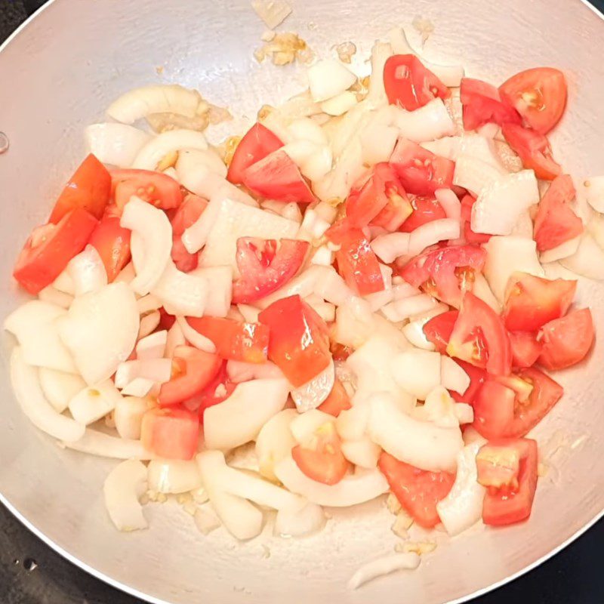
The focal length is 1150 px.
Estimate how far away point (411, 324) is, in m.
0.497
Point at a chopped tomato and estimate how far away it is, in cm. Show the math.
Pixel: (297, 339)
Edges: (281, 298), (311, 379)
Apparent size = sqrt((311 - 281)**2 + (379 - 298)**2) = 86 px
True size ~ 3.6 cm
Depth = focal length * true size / apparent size = 1150 * 3.6 / 86 = 48.1 cm
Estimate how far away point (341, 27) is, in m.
0.544
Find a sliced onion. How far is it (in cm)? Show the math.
Pixel: (101, 331)
Edges: (84, 379), (118, 283)
Apparent size = sqrt((118 - 84)**2 + (379 - 283)**2) = 102 px
True size ~ 4.2 cm
Depth = focal length * true size / apparent size = 1150 * 4.2 / 102 = 47.4 cm
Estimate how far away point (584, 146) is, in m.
0.504
